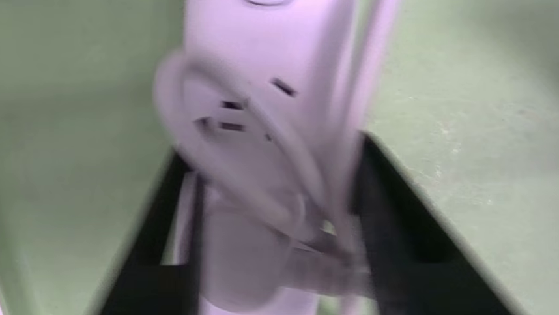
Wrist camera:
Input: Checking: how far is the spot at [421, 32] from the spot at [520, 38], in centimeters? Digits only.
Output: 3.6
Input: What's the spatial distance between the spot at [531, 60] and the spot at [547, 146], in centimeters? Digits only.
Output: 3.4
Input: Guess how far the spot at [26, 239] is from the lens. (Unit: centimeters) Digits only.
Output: 16.4
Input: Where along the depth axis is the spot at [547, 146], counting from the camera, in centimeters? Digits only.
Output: 16.9
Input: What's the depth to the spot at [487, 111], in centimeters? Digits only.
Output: 16.4
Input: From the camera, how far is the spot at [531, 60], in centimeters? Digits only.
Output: 16.0
